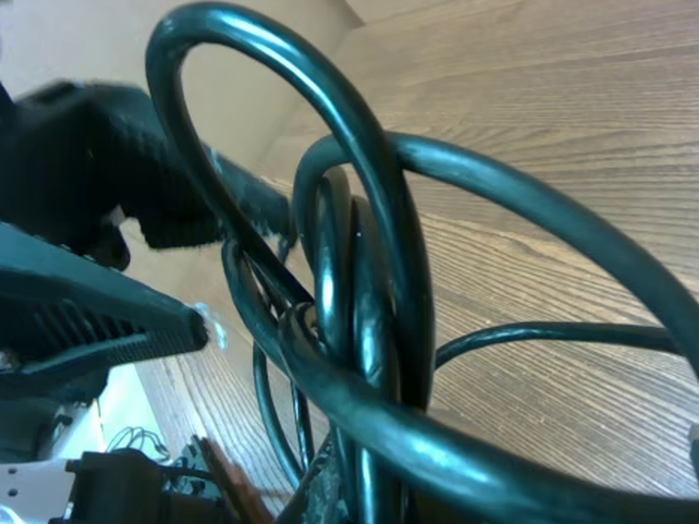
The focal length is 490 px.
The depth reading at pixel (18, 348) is 15.0 cm.
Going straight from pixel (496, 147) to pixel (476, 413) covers 28.8 cm.
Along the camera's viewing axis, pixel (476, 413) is 37.2 cm out.
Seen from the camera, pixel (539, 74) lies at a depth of 52.3 cm.
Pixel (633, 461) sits 27.8 cm from the camera.
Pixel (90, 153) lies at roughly 18.4 cm from the camera.
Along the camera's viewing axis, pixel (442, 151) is 7.4 cm out.
